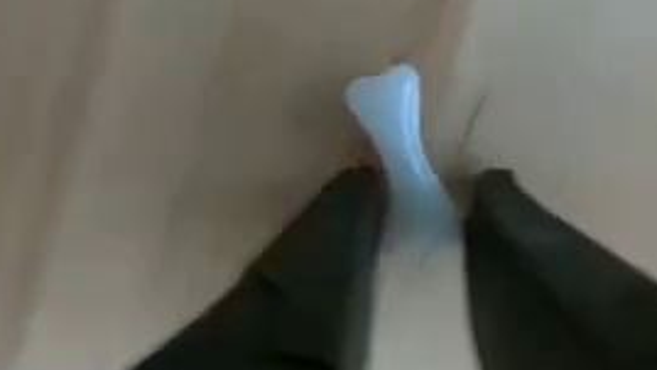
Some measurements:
estimated 3D distance, the point at (91, 170) to the small white bone-shaped trinket @ (393, 135) (cm):
3.3
the small white bone-shaped trinket @ (393, 135) camera distance (cm):
8.8
spatial distance the point at (383, 332) to the point at (52, 131) (cm):
4.4
the point at (631, 234) depth from viewpoint (cm):
9.7
